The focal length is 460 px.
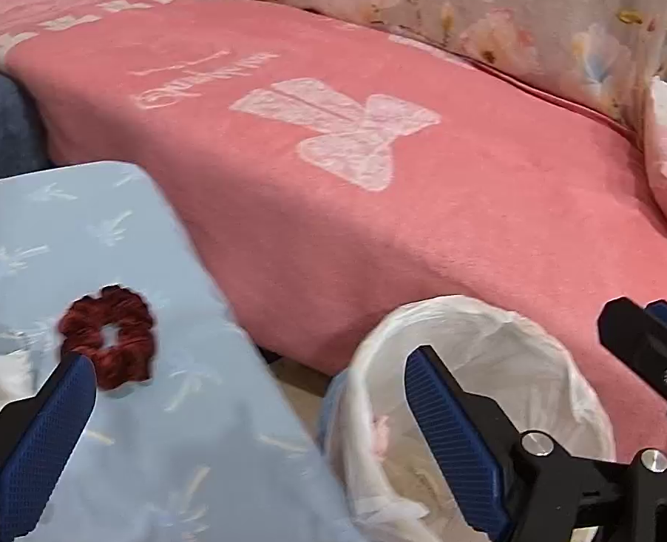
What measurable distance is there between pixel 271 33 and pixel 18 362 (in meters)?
0.728

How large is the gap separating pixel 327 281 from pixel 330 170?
115 millimetres

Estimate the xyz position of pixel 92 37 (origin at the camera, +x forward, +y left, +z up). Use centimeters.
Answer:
(60.7, 39.2, 39.0)

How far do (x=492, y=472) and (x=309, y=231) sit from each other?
0.392 m

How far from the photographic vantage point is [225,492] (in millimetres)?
253

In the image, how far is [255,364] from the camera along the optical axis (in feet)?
1.089

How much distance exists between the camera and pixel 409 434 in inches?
19.52

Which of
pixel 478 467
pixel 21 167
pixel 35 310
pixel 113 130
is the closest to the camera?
pixel 478 467

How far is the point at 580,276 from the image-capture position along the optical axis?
0.448m

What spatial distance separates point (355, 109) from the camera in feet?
1.934

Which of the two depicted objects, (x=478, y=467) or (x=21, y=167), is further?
(x=21, y=167)

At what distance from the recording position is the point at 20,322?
287mm

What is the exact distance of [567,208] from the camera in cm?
54.3

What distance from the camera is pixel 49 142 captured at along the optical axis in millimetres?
643

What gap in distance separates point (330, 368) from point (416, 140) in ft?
1.002

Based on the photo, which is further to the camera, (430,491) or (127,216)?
(430,491)

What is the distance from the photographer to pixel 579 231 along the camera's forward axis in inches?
20.16

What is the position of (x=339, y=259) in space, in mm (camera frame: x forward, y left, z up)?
(459, -6, 12)

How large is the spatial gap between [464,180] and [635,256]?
26.3 cm

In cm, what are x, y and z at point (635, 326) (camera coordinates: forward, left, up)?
(12.9, -10.3, -2.1)

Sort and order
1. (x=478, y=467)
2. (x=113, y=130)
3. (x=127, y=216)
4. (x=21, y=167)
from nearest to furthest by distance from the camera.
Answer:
(x=478, y=467) → (x=127, y=216) → (x=113, y=130) → (x=21, y=167)

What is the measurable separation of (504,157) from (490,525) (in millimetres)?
605
